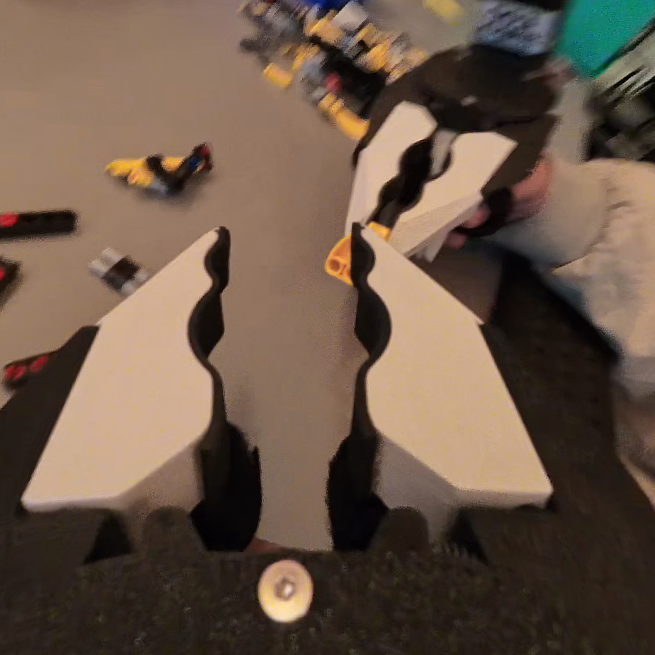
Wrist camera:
The picture puts point <110, 528> at a depth of 6 cm.
Point <110, 528> lies at a distance from point <111, 319> of about 4 cm.
Point <313, 246> is at a depth of 28 cm.
The straight-line distance between point <44, 547> and point <313, 246> is 24 cm.
